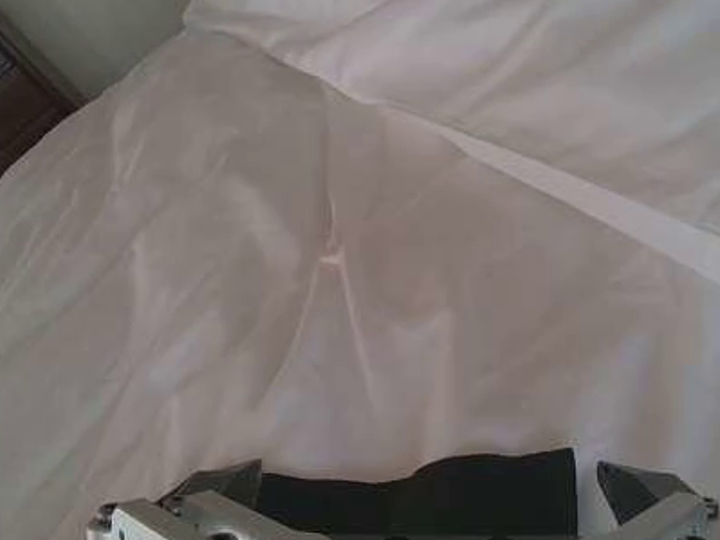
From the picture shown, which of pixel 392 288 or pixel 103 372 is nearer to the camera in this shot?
pixel 392 288

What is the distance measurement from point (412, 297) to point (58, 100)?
2751mm

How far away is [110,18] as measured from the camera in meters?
3.15

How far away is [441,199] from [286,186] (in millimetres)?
197

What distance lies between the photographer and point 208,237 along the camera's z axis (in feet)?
2.00

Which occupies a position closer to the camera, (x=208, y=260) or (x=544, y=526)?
(x=544, y=526)

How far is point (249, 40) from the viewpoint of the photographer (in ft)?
3.32

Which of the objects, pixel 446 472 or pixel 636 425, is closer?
pixel 636 425

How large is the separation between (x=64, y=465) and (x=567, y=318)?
0.38 meters

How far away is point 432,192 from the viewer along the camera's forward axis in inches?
17.99

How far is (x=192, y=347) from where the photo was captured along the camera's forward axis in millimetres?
503

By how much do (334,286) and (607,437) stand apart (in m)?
0.20

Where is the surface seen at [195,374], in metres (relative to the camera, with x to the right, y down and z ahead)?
(-0.108, 0.070, 0.470)

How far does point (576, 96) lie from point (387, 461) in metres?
0.20

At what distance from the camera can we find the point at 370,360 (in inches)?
14.09

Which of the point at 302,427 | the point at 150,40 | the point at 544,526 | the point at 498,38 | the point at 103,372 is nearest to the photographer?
the point at 544,526

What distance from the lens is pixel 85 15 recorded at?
10.218ft

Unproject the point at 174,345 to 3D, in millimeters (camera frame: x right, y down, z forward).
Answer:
(-136, 56, 524)

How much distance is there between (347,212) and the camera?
0.52 meters

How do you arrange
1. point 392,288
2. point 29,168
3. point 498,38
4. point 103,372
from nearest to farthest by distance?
point 392,288 → point 498,38 → point 103,372 → point 29,168

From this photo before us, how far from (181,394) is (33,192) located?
0.75m

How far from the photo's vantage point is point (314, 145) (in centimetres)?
64.3

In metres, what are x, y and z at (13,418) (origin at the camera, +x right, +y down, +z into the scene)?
(-0.281, 0.121, 0.582)
